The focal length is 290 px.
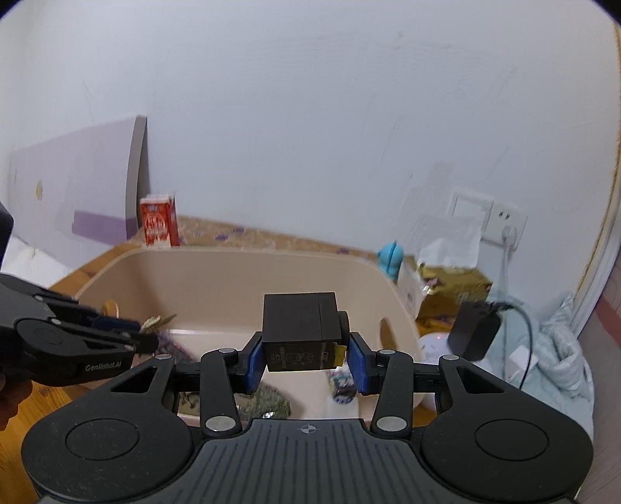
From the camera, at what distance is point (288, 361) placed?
0.130 meters

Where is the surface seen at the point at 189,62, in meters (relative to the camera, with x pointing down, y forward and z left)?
(-0.521, 0.534, 0.293)

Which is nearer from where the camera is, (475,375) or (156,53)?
(475,375)

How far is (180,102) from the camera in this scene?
593 mm

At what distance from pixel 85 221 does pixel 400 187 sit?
3.163ft

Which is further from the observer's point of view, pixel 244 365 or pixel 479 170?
pixel 479 170

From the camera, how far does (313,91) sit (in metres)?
0.502

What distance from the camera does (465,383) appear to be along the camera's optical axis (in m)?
0.080

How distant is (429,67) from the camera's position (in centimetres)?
40.7

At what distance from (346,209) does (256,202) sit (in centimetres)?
21.2

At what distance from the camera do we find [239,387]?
95mm

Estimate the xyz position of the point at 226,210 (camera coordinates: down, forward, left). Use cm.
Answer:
(-15.6, 69.3, 20.3)

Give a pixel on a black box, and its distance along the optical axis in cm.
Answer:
(301,329), 13.0 cm

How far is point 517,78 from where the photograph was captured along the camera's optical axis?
1.144ft

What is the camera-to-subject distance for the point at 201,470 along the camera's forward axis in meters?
0.042

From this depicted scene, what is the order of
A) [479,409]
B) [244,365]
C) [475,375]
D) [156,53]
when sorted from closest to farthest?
[479,409] → [475,375] → [244,365] → [156,53]

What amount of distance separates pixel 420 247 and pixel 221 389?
16.59 inches

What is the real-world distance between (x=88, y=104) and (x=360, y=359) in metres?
1.169
